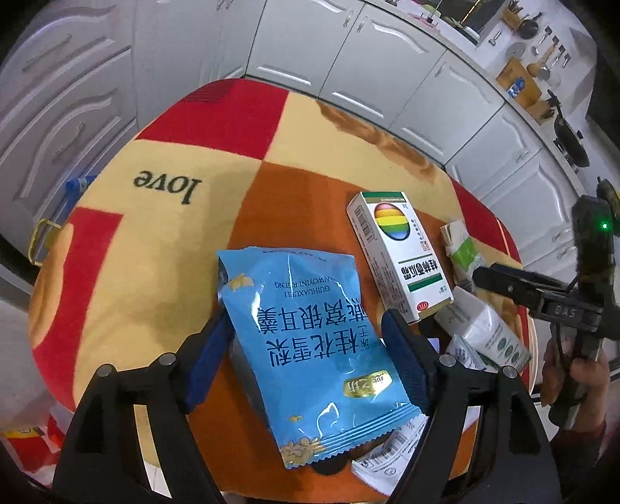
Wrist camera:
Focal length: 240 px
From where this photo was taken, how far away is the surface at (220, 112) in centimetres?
approx. 20.6 cm

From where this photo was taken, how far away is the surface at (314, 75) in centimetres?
approx. 104.5 cm

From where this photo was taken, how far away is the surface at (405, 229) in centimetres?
approx. 17.3 cm

